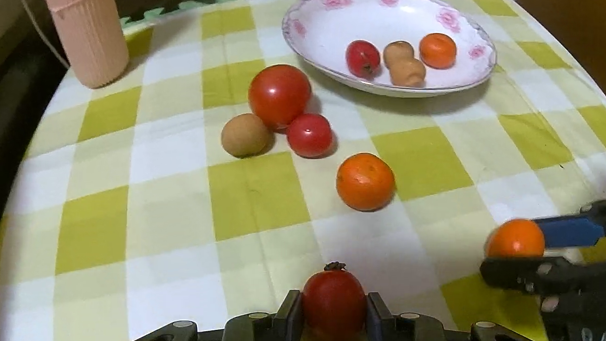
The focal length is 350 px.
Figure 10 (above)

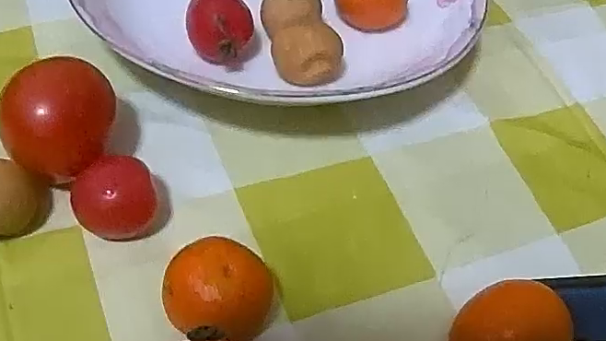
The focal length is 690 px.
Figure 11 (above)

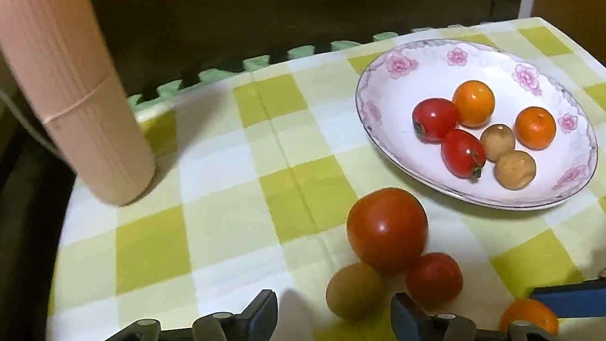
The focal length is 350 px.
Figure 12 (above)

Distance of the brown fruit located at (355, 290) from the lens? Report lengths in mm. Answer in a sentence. The brown fruit located at (355, 290) has a depth from the camera of 164 millimetres.
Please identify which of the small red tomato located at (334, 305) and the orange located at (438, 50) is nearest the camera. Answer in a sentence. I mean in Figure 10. Checking the small red tomato located at (334, 305) against the orange located at (438, 50), the one with less depth is the small red tomato.
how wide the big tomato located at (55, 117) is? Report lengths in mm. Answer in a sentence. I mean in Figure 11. The estimated width of the big tomato located at (55, 117) is 42 millimetres.
